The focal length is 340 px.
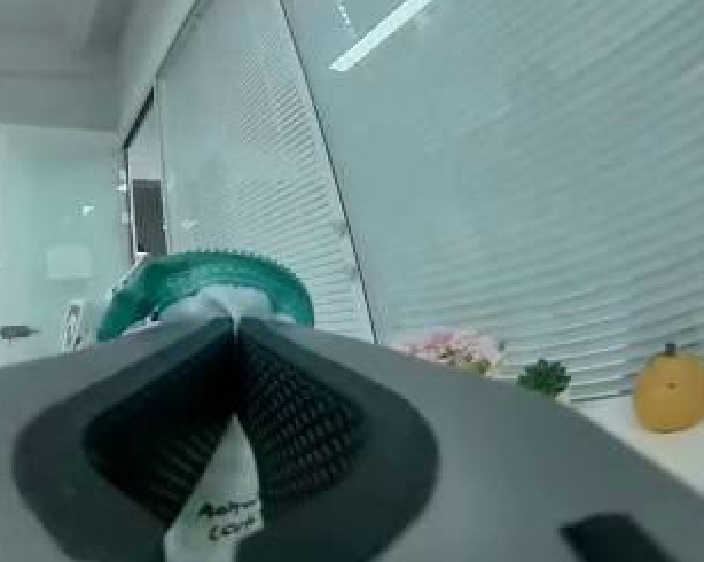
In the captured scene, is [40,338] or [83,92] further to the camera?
[83,92]

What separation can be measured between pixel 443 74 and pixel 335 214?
372mm

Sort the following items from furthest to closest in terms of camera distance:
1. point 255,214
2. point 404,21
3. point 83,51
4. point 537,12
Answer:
point 83,51 → point 255,214 → point 404,21 → point 537,12

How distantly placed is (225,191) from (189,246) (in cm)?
40.1

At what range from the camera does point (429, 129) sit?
620 millimetres

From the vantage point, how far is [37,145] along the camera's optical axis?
165.0 centimetres

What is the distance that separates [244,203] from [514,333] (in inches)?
32.51

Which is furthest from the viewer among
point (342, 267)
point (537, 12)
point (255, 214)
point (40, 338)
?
point (40, 338)

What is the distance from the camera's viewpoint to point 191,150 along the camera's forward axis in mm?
1296

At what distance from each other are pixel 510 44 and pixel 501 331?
1.518ft

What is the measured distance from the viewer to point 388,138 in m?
0.681

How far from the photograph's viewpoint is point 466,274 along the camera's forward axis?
640mm

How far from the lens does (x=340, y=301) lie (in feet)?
2.697

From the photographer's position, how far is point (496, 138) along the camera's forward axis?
0.549 meters

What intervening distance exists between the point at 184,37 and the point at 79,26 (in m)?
1.678

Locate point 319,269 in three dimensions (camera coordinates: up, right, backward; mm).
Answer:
(26, -75, -855)

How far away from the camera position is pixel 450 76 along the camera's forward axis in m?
0.565

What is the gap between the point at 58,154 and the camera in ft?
5.764

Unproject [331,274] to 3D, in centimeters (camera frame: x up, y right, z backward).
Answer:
(1.5, -4.6, -83.1)

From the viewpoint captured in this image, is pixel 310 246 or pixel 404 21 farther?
pixel 310 246

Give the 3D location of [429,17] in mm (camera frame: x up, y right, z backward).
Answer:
(475, 181, -550)

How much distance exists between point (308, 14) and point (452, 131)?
1.738 feet

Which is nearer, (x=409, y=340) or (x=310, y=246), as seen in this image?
(x=409, y=340)
